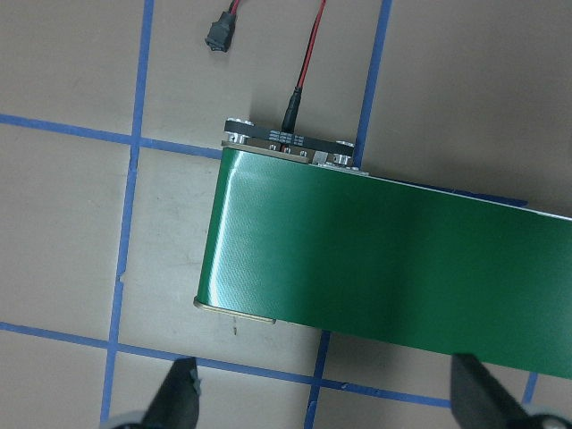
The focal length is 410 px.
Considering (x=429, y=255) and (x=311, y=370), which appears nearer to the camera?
(x=429, y=255)

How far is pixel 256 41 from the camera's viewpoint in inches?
16.72

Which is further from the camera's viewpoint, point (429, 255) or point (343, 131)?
point (343, 131)

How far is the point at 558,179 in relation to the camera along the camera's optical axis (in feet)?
1.424

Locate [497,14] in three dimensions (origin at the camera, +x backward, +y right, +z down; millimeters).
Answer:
(-413, 209, -202)

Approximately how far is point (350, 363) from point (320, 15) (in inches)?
14.80

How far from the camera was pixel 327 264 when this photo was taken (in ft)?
1.256

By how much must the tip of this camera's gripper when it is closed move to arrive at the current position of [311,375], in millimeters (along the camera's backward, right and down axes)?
(-315, 14, 126)

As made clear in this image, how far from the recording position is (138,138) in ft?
1.455

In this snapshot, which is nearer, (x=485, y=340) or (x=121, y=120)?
(x=485, y=340)

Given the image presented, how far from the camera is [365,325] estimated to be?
0.387 m

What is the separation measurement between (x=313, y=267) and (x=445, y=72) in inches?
9.48

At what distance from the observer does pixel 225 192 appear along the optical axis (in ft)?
1.233

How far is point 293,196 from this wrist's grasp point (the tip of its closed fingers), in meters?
0.229

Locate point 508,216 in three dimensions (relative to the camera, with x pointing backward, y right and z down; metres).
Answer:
(-0.373, 0.199, 0.000)

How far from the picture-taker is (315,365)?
0.474 m

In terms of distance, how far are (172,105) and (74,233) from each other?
0.592 ft

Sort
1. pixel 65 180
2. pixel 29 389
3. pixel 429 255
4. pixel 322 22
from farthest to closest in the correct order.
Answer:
1. pixel 29 389
2. pixel 65 180
3. pixel 322 22
4. pixel 429 255

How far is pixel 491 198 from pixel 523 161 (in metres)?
0.050

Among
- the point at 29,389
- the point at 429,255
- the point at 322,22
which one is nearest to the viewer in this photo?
the point at 429,255

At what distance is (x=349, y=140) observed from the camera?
1.429 feet

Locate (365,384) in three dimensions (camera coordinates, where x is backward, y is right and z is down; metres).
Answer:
(-0.475, 0.089, 0.193)

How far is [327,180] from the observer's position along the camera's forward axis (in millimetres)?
373

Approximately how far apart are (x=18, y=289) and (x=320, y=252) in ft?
1.163

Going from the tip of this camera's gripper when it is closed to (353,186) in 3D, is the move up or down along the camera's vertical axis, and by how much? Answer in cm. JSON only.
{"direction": "up", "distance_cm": 8.4}

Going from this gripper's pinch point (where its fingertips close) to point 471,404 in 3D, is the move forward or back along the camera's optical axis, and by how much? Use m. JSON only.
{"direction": "back", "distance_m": 0.032}

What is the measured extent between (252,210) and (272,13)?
0.673ft
